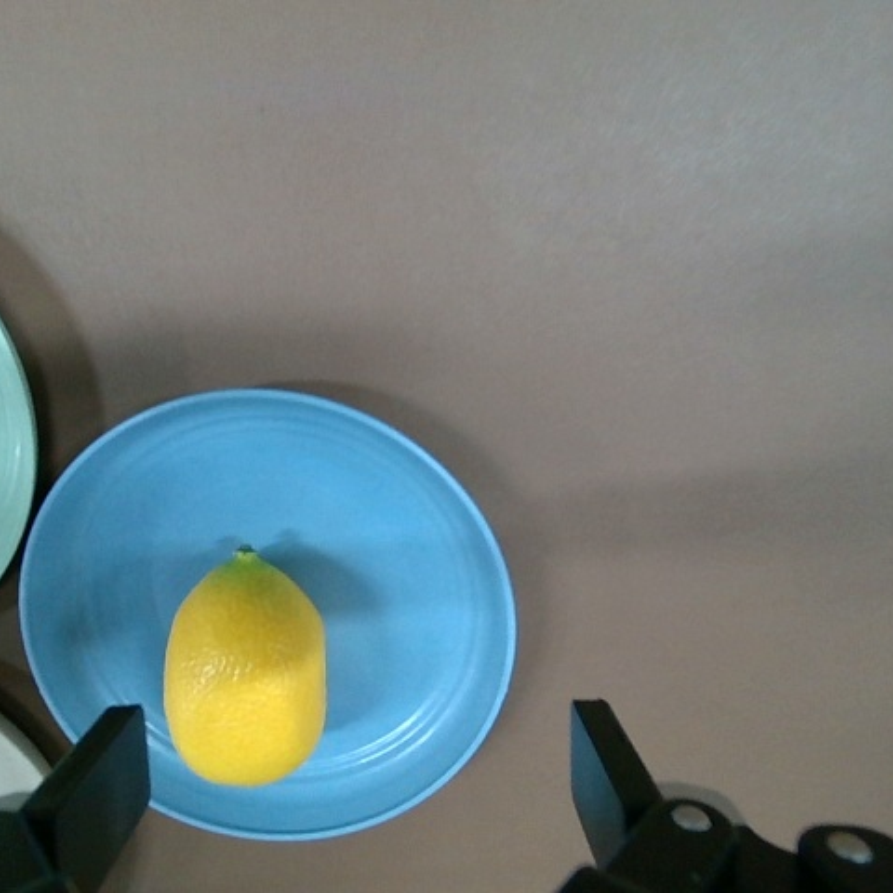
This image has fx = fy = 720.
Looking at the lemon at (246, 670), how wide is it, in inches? I'd put it at 2.3 in.
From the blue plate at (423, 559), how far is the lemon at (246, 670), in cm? Just about 8.0 cm.
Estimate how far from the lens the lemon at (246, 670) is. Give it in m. Roughly 0.253 m from the viewpoint.
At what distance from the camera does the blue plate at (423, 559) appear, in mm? 290 mm or so.
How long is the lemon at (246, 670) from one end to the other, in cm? I make the lemon at (246, 670) about 8.8 cm.
